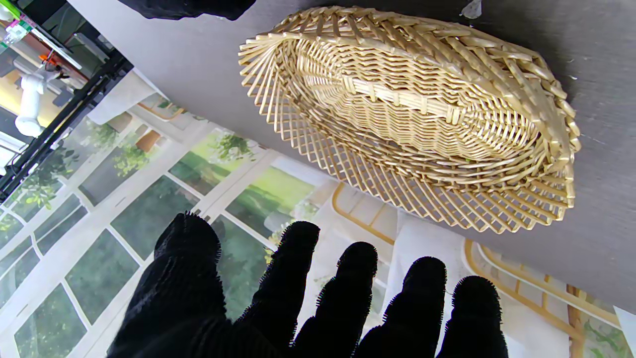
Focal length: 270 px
Q: Can you tell me which is farther away, the spot at pixel column 523, row 229 or the spot at pixel column 119, row 94?
A: That's the spot at pixel column 119, row 94.
Q: between the spot at pixel column 625, row 150 and the spot at pixel column 595, row 239 which is further from camera
A: My answer is the spot at pixel column 595, row 239.
Q: Camera distance of the spot at pixel column 164, row 180?
A: The spot at pixel column 164, row 180 sits about 0.77 meters away.
Q: For my depth test, please say which of the spot at pixel column 355, row 30 and the spot at pixel column 320, row 66 is the farther object.
A: It would be the spot at pixel column 320, row 66.
Q: Using depth, how far is the spot at pixel column 595, row 239 from the spot at pixel column 355, row 30?
A: I get 0.34 meters.
